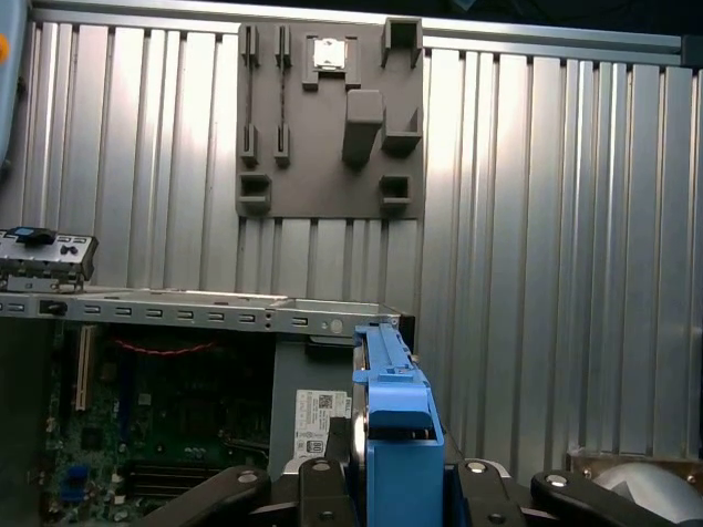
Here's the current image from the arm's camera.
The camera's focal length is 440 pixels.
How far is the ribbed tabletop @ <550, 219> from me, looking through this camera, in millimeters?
502 millimeters, roughly.
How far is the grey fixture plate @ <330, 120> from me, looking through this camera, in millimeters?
490 millimeters, roughly.
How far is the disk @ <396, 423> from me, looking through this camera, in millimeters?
114 millimeters, roughly.
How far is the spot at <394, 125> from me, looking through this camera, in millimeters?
493 millimeters, roughly.
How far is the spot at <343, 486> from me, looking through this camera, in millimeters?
100 millimeters, roughly.
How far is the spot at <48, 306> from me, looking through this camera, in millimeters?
308 millimeters, roughly.
